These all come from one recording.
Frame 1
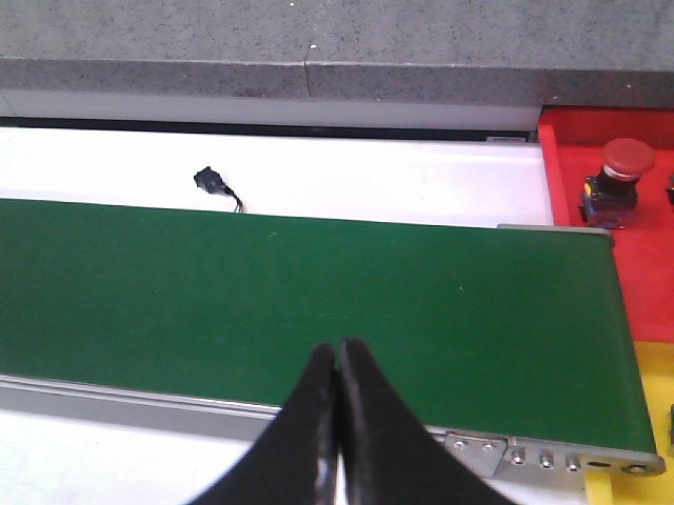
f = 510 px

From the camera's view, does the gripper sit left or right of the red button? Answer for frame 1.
Left.
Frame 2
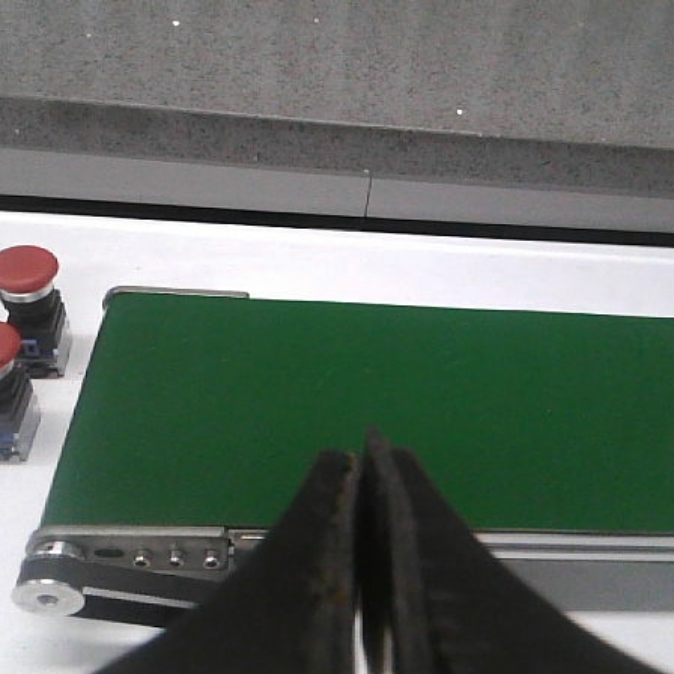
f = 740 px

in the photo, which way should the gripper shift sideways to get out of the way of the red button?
Right.
